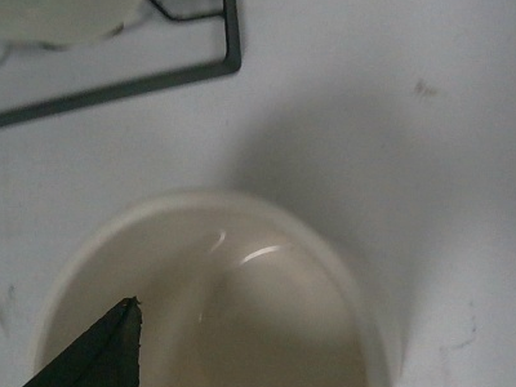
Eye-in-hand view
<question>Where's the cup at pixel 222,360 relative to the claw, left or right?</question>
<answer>left</answer>
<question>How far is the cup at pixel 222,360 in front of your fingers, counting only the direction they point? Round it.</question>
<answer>~3in</answer>
